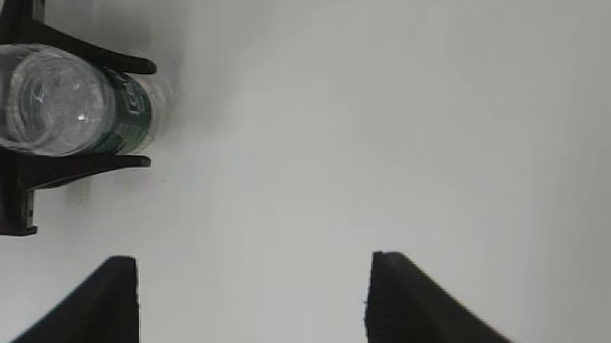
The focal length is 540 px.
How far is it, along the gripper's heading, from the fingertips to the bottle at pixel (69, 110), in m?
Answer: about 0.139 meters
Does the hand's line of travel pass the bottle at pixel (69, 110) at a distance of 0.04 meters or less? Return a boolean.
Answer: false
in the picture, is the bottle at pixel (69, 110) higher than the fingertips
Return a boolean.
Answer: true
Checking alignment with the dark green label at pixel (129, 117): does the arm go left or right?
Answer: left
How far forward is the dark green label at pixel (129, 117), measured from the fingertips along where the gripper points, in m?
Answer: about 0.179 meters
